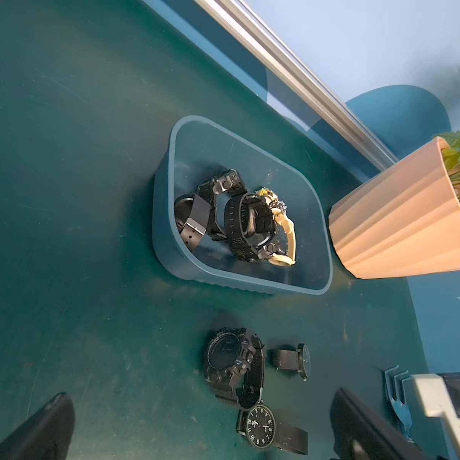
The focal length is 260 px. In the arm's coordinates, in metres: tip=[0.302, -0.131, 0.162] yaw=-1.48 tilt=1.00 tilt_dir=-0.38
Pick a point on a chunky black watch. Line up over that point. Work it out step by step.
Chunky black watch: at (289, 360)
Spot straight below the gripper: (97, 367)
Gap right in the picture ≈ 0.215 m
Gap up in the picture ≈ 0.002 m
Picture right, in the arm's axes = (cos(yaw), sin(yaw)) = (cos(-1.48), sin(-1.48)) = (0.091, -0.996)
Picture up, in the arm's axes = (-sin(yaw), cos(yaw)) = (0.996, 0.091)
Move = gap right × picture right + gap up × picture up = 0.215 × (0.091, -0.996) + 0.002 × (0.996, 0.091) = (0.022, -0.214) m
Goal = tip + move = (0.302, -0.131) + (0.022, -0.214) = (0.324, -0.345) m
Distance to move = √(0.022² + (-0.214)²) = 0.215 m
Lined up before moving (within 0.02 m)? 0.215 ≥ 0.02, so no
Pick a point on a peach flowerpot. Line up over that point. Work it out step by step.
Peach flowerpot: at (400, 227)
Spot straight below the gripper: (97, 367)
Gap right in the picture ≈ 0.378 m
Gap up in the picture ≈ 0.169 m
Picture right, in the arm's axes = (cos(yaw), sin(yaw)) = (cos(-1.48), sin(-1.48)) = (0.091, -0.996)
Picture up, in the arm's axes = (-sin(yaw), cos(yaw)) = (0.996, 0.091)
Move = gap right × picture right + gap up × picture up = 0.378 × (0.091, -0.996) + 0.169 × (0.996, 0.091) = (0.203, -0.361) m
Goal = tip + move = (0.302, -0.131) + (0.203, -0.361) = (0.505, -0.492) m
Distance to move = √(0.203² + (-0.361)²) = 0.414 m
Lined up before moving (within 0.02 m)? 0.414 ≥ 0.02, so no
